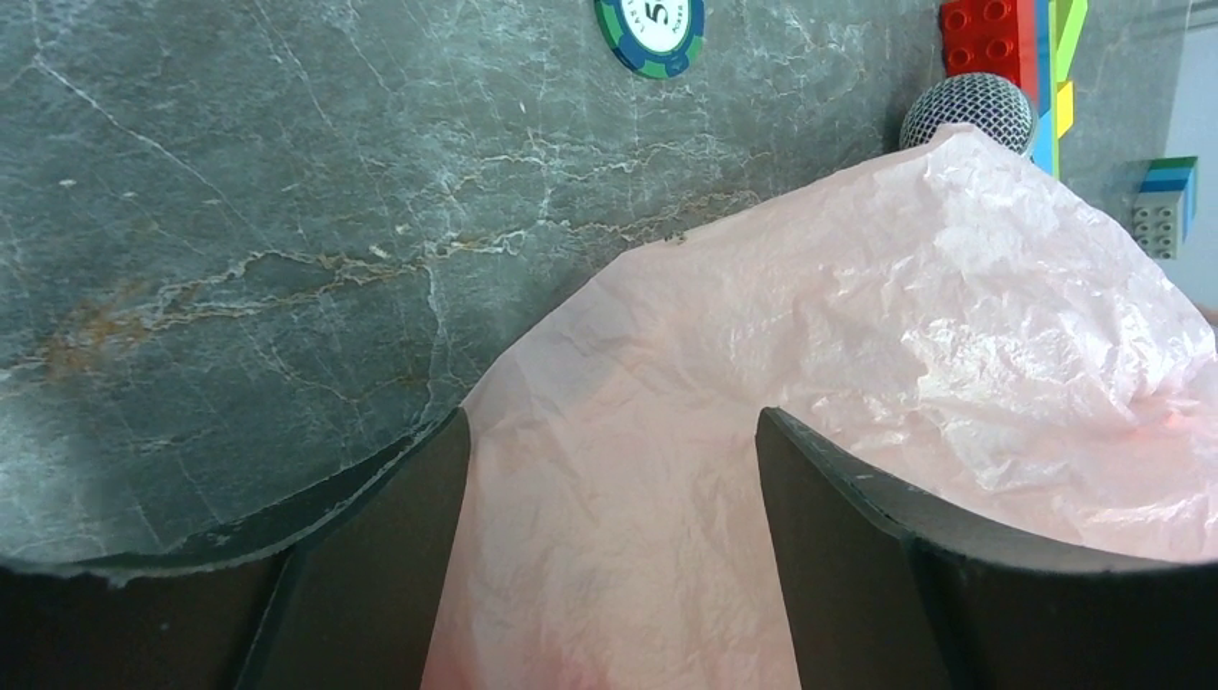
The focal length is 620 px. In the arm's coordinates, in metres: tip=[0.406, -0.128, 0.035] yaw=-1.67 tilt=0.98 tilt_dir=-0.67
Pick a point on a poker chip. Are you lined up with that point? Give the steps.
Poker chip: at (652, 29)
Spot straight below the gripper: (610, 424)
Error right in the image ≈ 0.032 m
Error up in the image ≈ 0.104 m
Image right, in the arm's axes = (cos(yaw), sin(yaw)) = (cos(-1.67), sin(-1.67)) = (-0.099, -0.995)
Image up, in the arm's axes = (-sin(yaw), cos(yaw)) = (0.995, -0.099)
Move = error right × image right + error up × image up = 0.032 × (-0.099, -0.995) + 0.104 × (0.995, -0.099) = (0.100, -0.042) m
New position = tip + move = (0.406, -0.128) + (0.100, -0.042) = (0.506, -0.170) m
Distance to move = √(0.100² + (-0.042)²) = 0.108 m
Lined up (within 0.02 m)? 0.108 ≥ 0.02, so no
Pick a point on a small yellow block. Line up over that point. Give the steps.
Small yellow block: at (1067, 94)
Spot straight below the gripper: (610, 424)
Error right in the image ≈ 0.329 m
Error up in the image ≈ 0.136 m
Image right, in the arm's axes = (cos(yaw), sin(yaw)) = (cos(-1.67), sin(-1.67)) = (-0.099, -0.995)
Image up, in the arm's axes = (-sin(yaw), cos(yaw)) = (0.995, -0.099)
Move = error right × image right + error up × image up = 0.329 × (-0.099, -0.995) + 0.136 × (0.995, -0.099) = (0.103, -0.341) m
New position = tip + move = (0.406, -0.128) + (0.103, -0.341) = (0.509, -0.469) m
Distance to move = √(0.103² + (-0.341)²) = 0.356 m
Lined up to begin with (within 0.02 m)? 0.356 ≥ 0.02, so no
